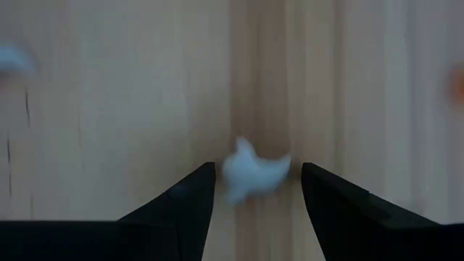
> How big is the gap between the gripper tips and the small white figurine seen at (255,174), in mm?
That's about 8 mm.
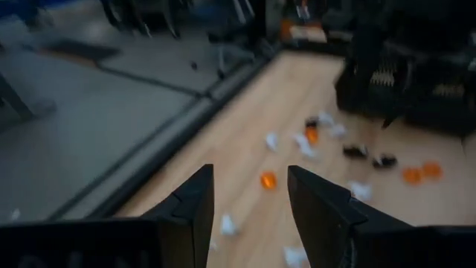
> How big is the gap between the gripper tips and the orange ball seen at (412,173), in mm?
That's about 316 mm.
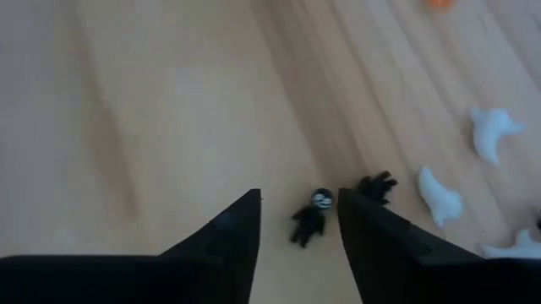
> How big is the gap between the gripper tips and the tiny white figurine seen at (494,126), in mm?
That's about 130 mm.
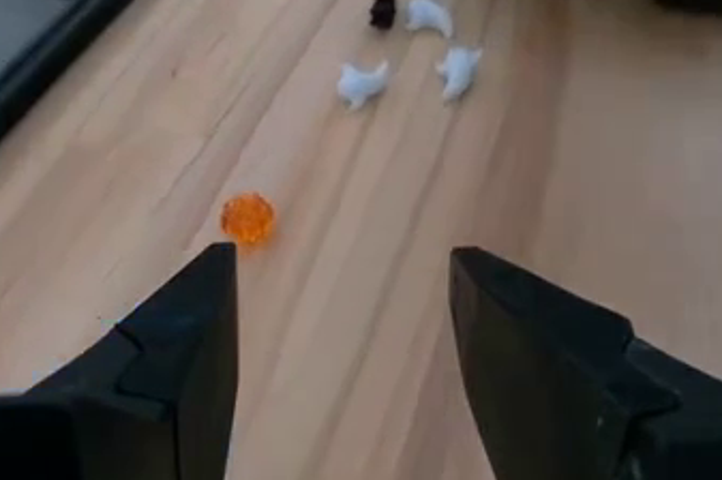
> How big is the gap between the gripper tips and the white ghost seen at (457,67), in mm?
That's about 270 mm.
